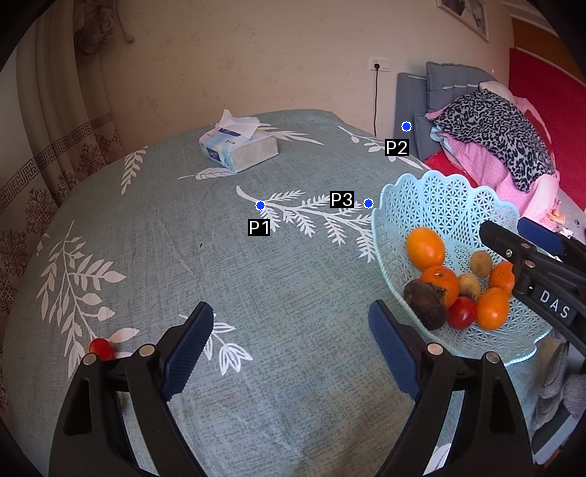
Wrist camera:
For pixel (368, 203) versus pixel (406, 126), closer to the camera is pixel (368, 203).
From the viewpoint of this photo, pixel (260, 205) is 279 millimetres away.
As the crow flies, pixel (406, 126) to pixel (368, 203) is 1400 millimetres.
